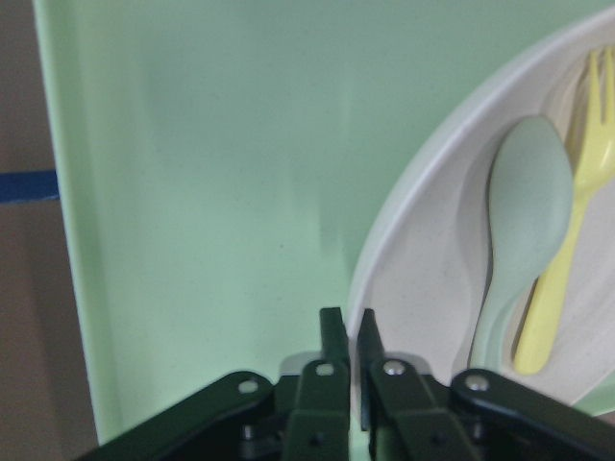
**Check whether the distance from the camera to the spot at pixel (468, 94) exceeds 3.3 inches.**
Yes.

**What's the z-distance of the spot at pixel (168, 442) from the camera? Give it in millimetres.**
Around 87 millimetres.

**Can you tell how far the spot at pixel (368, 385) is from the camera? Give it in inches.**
Around 4.7 inches.

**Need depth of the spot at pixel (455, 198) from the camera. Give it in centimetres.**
Around 17.2 centimetres.

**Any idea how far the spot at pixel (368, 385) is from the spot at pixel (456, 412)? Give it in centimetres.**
Around 2.5 centimetres.

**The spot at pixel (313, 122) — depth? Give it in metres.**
Around 0.166 metres.

